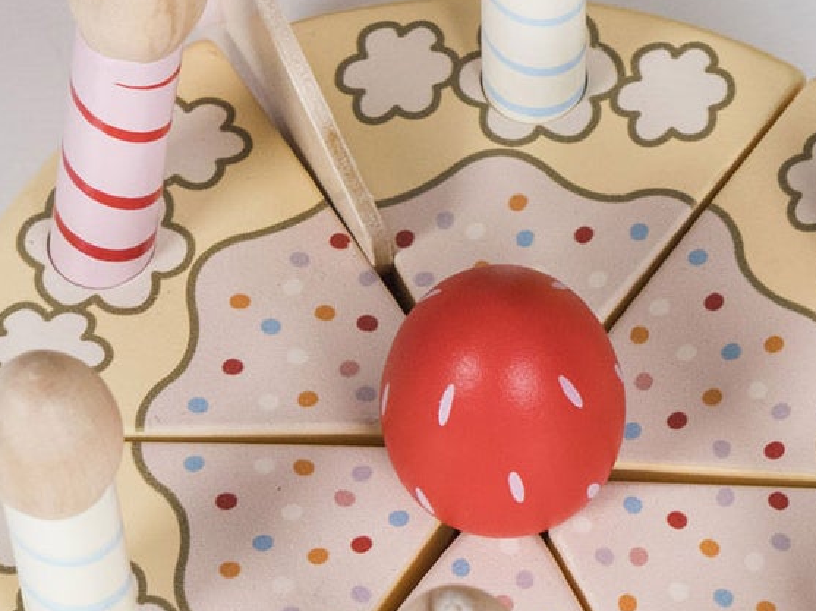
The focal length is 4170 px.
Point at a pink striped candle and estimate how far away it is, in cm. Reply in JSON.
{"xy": [123, 81], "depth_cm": 59.3}
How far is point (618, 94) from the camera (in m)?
0.649
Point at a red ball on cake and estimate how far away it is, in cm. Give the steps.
Location: (501, 400)
Endpoints: (492, 264), (510, 532)
Size in the image = √((510 − 492)² + (532 − 264)²) = 269 px
Real size ≈ 3.7 cm
Distance = focal length × real size ÷ size in the image = 4170 × 3.7 ÷ 269 = 57.4 cm
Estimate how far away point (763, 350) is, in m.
0.616
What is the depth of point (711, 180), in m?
0.639
